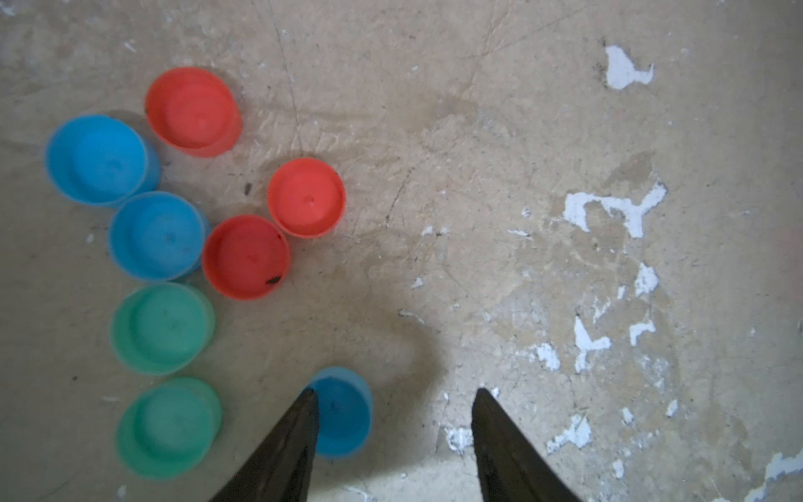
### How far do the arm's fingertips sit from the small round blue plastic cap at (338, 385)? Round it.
2 centimetres

